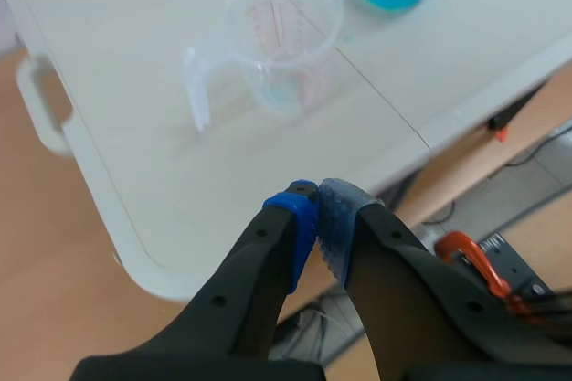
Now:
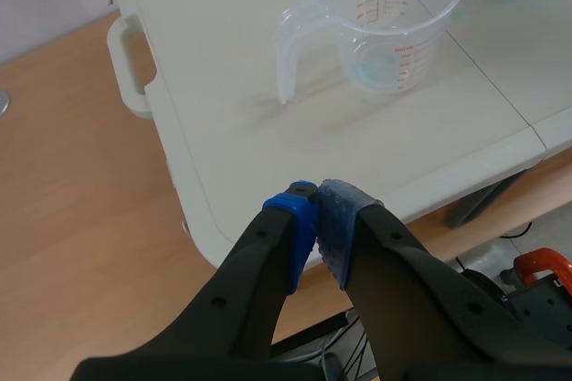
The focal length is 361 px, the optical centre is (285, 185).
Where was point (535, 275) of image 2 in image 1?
[450, 254]
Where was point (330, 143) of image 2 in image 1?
[248, 163]
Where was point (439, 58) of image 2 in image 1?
[337, 77]
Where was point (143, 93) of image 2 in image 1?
[60, 131]
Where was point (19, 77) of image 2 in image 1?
out of view
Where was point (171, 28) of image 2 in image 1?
[83, 65]
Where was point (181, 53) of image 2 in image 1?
[96, 89]
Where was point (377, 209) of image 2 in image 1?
on the gripper
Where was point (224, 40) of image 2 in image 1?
[138, 73]
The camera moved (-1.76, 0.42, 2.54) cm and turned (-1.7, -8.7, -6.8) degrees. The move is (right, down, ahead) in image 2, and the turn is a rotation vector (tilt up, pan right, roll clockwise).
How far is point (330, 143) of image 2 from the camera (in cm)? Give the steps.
In image 1: (248, 163)
Lens distortion: small
Without the rotation = (248, 163) rotated by (1.7, 8.7, 6.8) degrees = (306, 151)
Disparity in x = 306 - 330 = -24 px
Pixels from centre = 306 - 285 = 21 px
Depth = (focal length * move right - pixels from centre * move ahead) / disparity = (361 * (-1.76) - 21 * 2.54) / (-24) = (-635.36 - 53.34) / (-24) = -688.7 / (-24) = 28.7 cm
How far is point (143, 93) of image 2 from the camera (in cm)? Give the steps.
In image 1: (60, 131)
Lens distortion: small
Without the rotation = (60, 131) rotated by (1.7, 8.7, 6.8) degrees = (137, 103)
Disparity in y = 103 - 93 = 10 px
Pixels from centre = 103 - 185 = -82 px
Depth = (focal length * move down - pixels from centre * move ahead) / disparity = (361 * 0.42 - (-82) * 2.54) / 10 = (151.62 - (-208.28)) / 10 = 359.9 / 10 = 36.0 cm
